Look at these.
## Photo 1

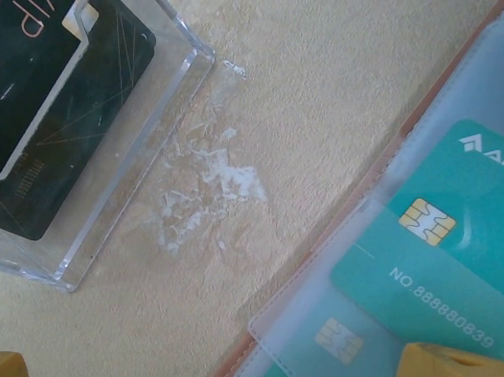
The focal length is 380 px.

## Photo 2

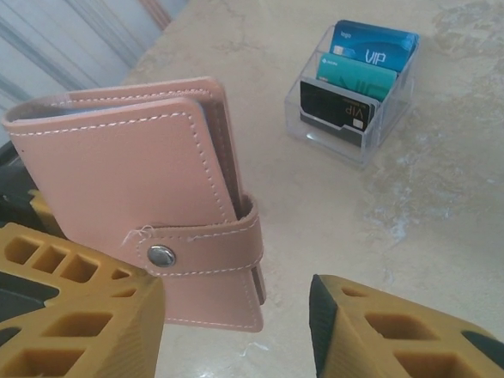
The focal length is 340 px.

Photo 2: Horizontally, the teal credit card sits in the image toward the right.
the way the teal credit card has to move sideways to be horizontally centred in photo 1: left.
